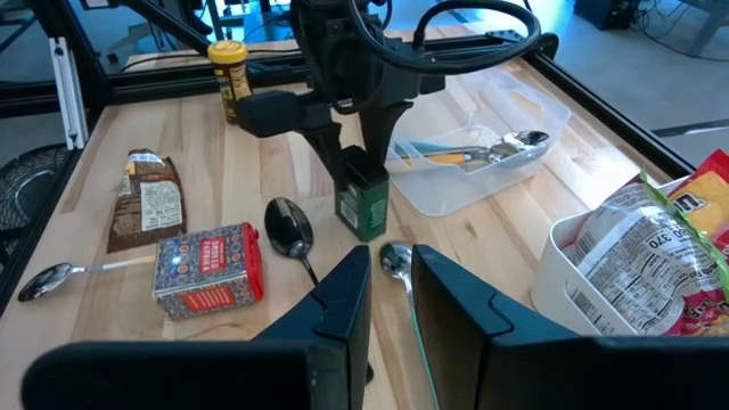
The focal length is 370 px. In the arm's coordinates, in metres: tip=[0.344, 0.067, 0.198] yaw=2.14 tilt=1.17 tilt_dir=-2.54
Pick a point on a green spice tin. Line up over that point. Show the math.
Green spice tin: pixel (365, 205)
Going straight down, the gripper lands: below the picture
Offset right in the picture ~ -0.019 m
Offset up in the picture ~ 0.180 m
Picture right, in the arm's axes = (cos(yaw), sin(yaw)) = (cos(2.14), sin(2.14)) = (-0.539, 0.842)
Picture up, in the arm's axes = (-sin(yaw), cos(yaw)) = (-0.842, -0.539)
Move = offset right * picture right + offset up * picture up = -0.019 * (-0.539, 0.842) + 0.180 * (-0.842, -0.539) = (-0.141, -0.113) m
Target = tip + move = (0.344, 0.067) + (-0.141, -0.113) = (0.203, -0.046) m
Distance to move = sqrt((-0.141)**2 + (-0.113)**2) = 0.181 m
Lined up before moving (within 0.02 m)? 0.181 >= 0.02, so no
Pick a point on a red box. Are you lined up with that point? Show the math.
Red box: pixel (205, 270)
Going straight down, the gripper lands: below the picture
Offset right in the picture ~ -0.152 m
Offset up in the picture ~ 0.116 m
Picture right, in the arm's axes = (cos(yaw), sin(yaw)) = (cos(2.14), sin(2.14)) = (-0.539, 0.842)
Picture up, in the arm's axes = (-sin(yaw), cos(yaw)) = (-0.842, -0.539)
Move = offset right * picture right + offset up * picture up = -0.152 * (-0.539, 0.842) + 0.116 * (-0.842, -0.539) = (-0.016, -0.191) m
Target = tip + move = (0.344, 0.067) + (-0.016, -0.191) = (0.328, -0.124) m
Distance to move = sqrt((-0.016)**2 + (-0.191)**2) = 0.192 m
Lined up (within 0.02 m)? 0.192 >= 0.02, so no
